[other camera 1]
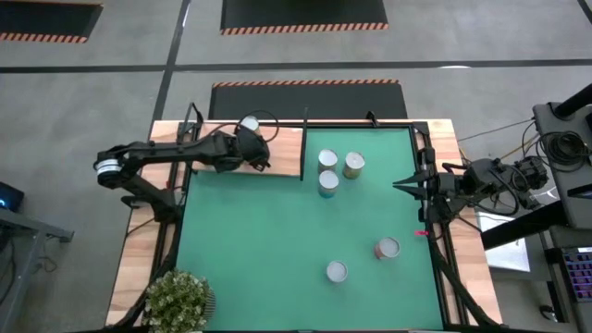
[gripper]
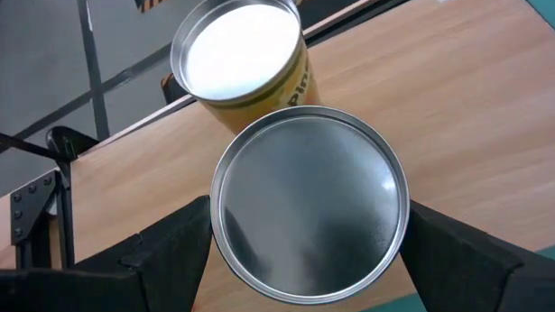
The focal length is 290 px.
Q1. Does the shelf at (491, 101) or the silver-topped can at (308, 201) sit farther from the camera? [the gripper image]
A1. the shelf

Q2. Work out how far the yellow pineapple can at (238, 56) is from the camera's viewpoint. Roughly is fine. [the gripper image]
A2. 6 in

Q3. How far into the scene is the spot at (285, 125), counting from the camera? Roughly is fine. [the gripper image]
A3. 4 in

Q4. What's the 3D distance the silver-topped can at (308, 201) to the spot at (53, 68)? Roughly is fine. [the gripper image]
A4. 88 in

